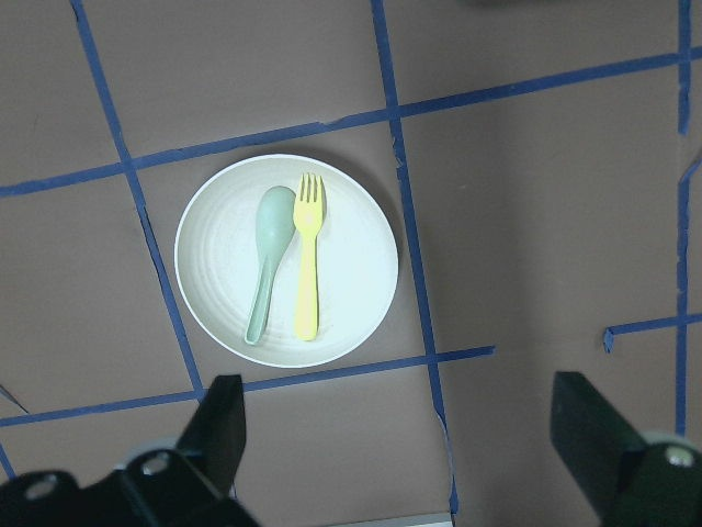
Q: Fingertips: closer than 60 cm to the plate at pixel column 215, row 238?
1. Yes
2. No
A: 1
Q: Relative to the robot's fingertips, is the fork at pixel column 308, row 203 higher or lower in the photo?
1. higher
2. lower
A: 1
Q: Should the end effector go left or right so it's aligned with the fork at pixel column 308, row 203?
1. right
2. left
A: 2
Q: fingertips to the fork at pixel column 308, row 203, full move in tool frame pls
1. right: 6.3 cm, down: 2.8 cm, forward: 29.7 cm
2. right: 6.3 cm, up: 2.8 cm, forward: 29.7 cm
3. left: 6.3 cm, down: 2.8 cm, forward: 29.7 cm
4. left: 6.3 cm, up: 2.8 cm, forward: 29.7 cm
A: 4
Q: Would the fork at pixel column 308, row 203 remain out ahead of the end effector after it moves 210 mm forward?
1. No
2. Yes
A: 2
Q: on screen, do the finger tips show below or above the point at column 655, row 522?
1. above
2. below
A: 1
